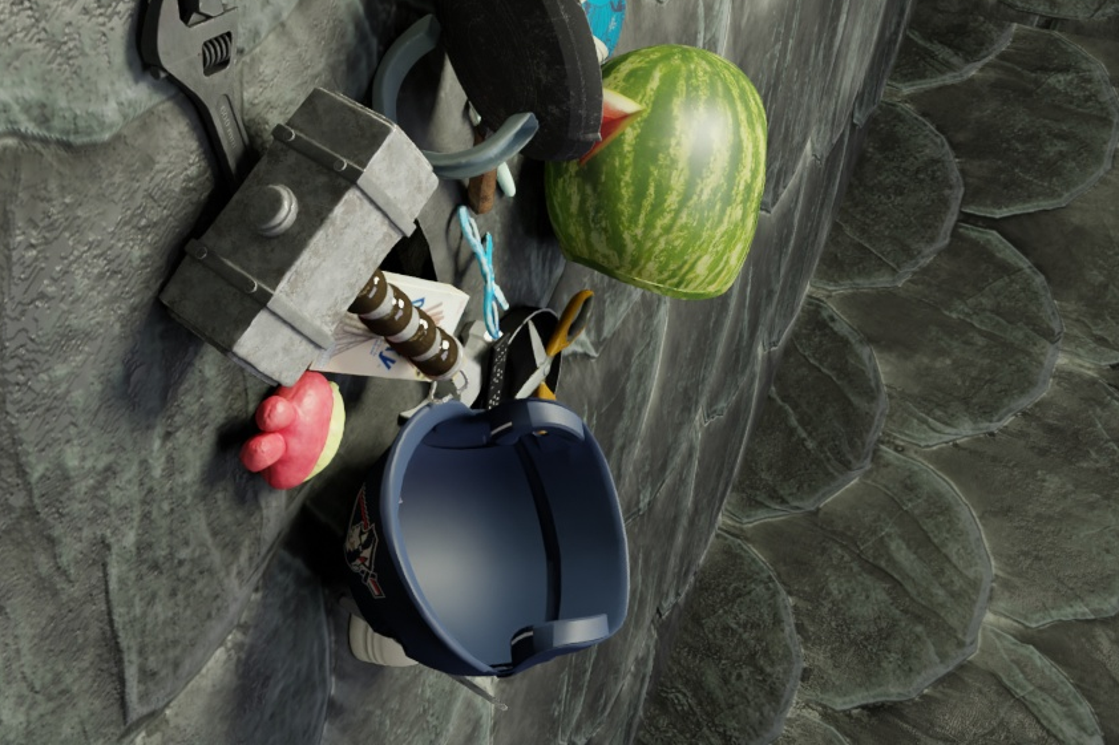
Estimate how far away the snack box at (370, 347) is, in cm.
96.2
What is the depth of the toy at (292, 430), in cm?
90.9
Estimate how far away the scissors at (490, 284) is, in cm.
112.9
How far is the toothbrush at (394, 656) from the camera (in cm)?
109.0
